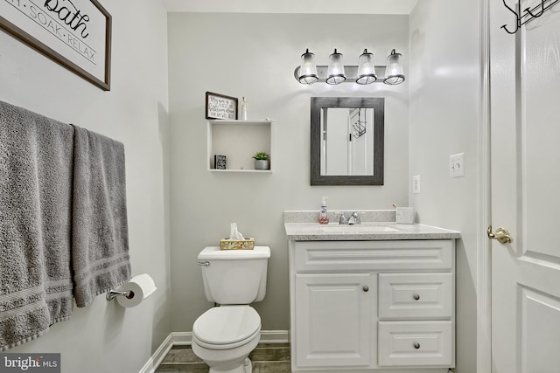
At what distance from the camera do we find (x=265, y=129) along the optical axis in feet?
6.95

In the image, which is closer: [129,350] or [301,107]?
[129,350]

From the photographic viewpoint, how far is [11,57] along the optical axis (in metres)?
0.83

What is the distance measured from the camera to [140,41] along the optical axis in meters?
1.63

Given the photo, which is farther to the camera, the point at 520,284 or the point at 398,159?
the point at 398,159

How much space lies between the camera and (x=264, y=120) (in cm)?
200

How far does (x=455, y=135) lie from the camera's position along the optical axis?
1534 mm

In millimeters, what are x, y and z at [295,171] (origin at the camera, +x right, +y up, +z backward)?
(115, 112, -2111)

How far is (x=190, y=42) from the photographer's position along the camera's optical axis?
209cm

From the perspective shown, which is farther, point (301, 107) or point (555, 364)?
point (301, 107)

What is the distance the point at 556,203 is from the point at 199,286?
2.06m

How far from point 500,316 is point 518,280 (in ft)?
0.71

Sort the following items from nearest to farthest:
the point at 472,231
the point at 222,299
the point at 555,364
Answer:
the point at 555,364, the point at 472,231, the point at 222,299

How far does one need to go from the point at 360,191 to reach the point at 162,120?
1.53 m

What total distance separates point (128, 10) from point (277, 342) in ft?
7.66

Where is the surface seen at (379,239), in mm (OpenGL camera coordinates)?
(544, -292, -1534)

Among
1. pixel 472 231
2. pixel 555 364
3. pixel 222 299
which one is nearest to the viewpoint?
pixel 555 364

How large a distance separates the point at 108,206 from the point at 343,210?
153 cm

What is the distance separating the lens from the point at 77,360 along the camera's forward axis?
3.56ft

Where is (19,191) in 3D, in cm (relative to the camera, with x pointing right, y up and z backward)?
(-70, -1, -75)

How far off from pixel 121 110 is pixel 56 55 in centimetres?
46

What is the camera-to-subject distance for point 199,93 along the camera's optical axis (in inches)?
82.2

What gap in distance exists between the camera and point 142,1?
1.66m
